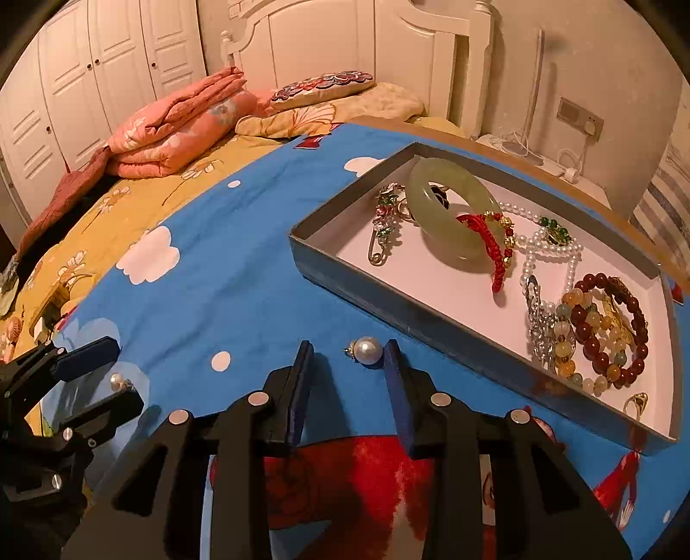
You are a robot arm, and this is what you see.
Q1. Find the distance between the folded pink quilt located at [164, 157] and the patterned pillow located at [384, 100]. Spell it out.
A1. seventy-five centimetres

